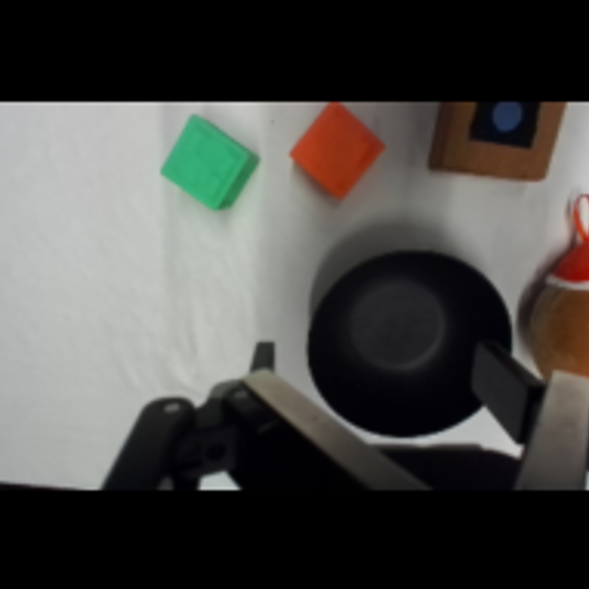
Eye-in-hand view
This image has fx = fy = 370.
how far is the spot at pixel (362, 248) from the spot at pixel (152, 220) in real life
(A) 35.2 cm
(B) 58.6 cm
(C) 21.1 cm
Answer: (C) 21.1 cm
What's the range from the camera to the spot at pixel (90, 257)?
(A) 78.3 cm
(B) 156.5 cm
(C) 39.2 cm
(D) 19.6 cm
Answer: (C) 39.2 cm
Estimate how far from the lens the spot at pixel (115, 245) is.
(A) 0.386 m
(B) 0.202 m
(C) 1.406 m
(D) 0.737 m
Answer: (A) 0.386 m
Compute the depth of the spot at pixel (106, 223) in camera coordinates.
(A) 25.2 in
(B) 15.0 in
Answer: (B) 15.0 in
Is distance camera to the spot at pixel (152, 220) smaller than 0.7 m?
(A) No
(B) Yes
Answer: (B) Yes
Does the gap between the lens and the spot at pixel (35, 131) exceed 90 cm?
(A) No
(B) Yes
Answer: (A) No
